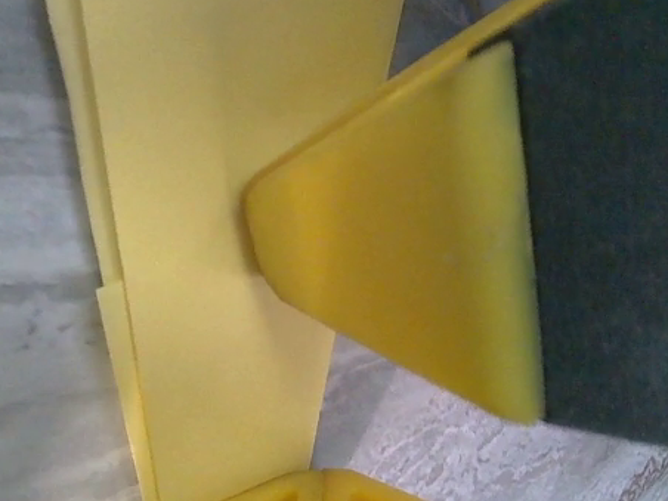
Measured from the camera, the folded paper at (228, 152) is 8cm away.
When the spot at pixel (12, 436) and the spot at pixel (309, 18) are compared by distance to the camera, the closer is the spot at pixel (12, 436).
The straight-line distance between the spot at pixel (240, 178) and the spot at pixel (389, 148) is 3cm.
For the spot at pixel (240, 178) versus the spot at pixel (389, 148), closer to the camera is the spot at pixel (389, 148).
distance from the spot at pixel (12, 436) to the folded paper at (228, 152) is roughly 4cm
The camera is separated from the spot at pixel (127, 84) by 7cm.
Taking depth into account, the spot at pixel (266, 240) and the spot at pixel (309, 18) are 3cm apart.
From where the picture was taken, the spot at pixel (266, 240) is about 7cm away.
